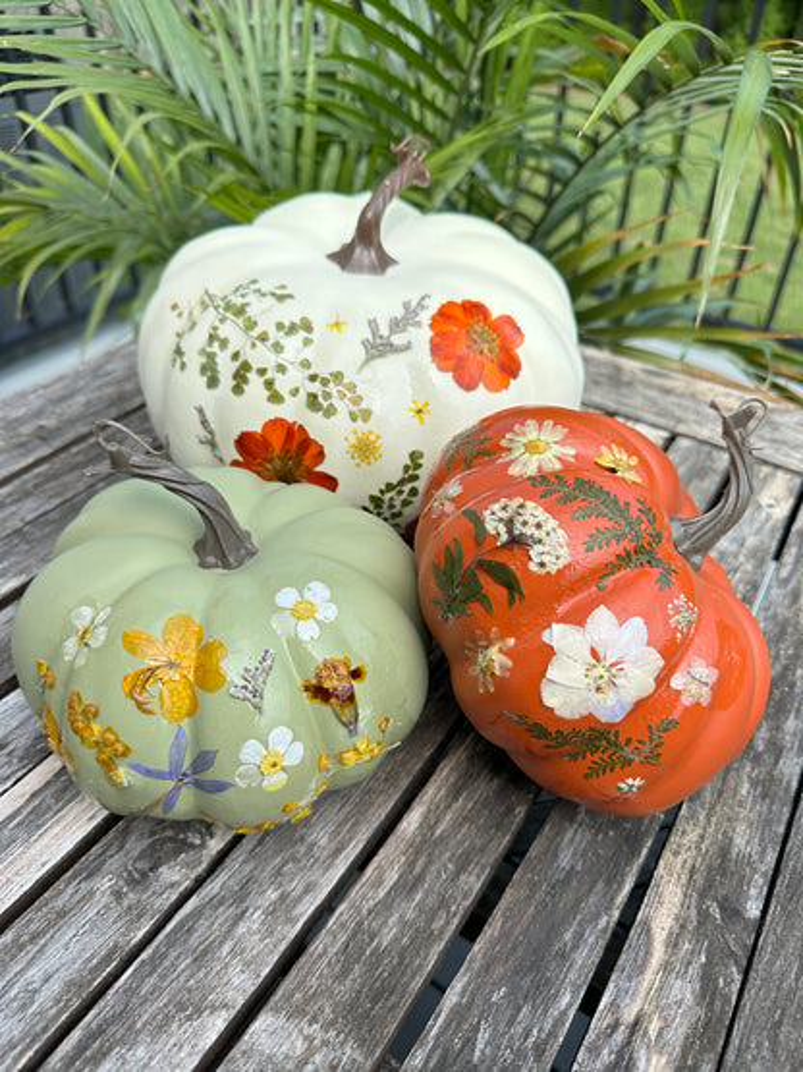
What's the z-distance of the decorative pumpkin at pixel <352, 342> from the camera? Report lengths in cm. No need to be exact. Just the number. Answer: 54
depth from camera for point <193, 852>
Report lengths in cm. No need to be exact. Just the number. Answer: 46
Estimate the camera's range to the orange pumpkin at pixel <589, 607>. Report lengths in cm. No need to be exact. Just the number. Answer: 44
